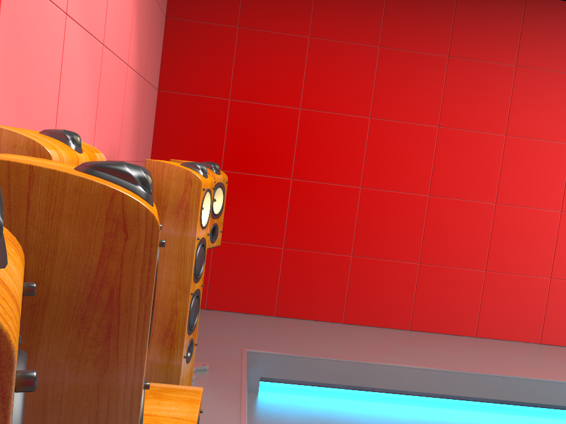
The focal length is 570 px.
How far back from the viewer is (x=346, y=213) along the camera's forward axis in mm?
4064

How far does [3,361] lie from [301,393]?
3.33 m

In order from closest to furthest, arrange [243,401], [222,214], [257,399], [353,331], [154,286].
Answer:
[154,286], [243,401], [222,214], [257,399], [353,331]

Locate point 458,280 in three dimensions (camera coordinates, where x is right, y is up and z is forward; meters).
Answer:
(1.29, -0.50, 4.16)

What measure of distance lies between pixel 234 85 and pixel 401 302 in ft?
6.48

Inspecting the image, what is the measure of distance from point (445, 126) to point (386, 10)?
0.92 m

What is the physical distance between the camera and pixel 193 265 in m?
2.17

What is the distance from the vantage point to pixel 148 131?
3737 mm

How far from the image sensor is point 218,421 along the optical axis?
235cm

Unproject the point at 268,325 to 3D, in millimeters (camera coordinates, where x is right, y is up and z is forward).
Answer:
(-98, -771, 3859)

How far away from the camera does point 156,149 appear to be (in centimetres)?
394

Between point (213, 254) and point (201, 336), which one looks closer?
point (201, 336)

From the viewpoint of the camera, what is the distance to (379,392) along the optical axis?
356 centimetres

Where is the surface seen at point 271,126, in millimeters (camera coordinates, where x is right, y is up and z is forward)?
(-79, 605, 3981)

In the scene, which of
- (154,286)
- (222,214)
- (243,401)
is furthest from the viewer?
(222,214)

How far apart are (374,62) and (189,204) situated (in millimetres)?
2338

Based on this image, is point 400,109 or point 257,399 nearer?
point 257,399

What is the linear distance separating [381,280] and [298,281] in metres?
0.60

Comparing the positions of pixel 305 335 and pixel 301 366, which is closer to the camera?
pixel 301 366

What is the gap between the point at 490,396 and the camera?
3407 millimetres

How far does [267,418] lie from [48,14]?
2.21 metres

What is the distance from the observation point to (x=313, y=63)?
3962 millimetres

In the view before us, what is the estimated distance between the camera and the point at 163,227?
2157 mm
